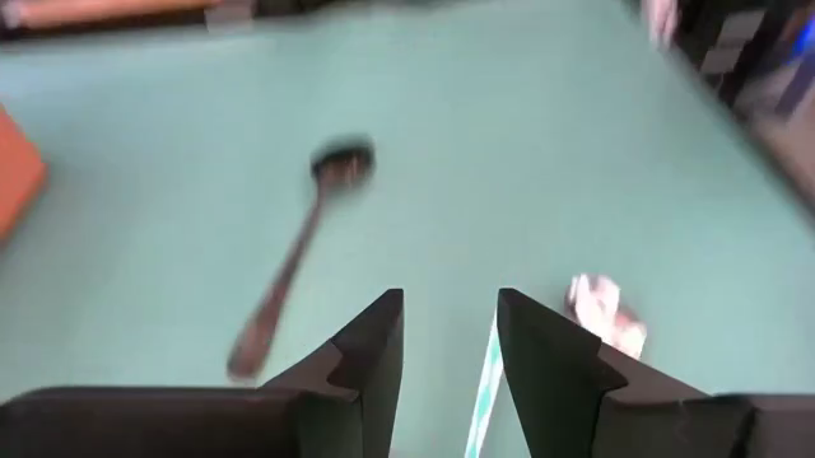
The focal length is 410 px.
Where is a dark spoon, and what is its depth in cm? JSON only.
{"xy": [344, 164], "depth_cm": 31.4}
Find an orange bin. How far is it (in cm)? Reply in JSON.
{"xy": [21, 163], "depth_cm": 32.1}
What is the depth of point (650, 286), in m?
0.246
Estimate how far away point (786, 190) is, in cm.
27.7
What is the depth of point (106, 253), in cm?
29.7
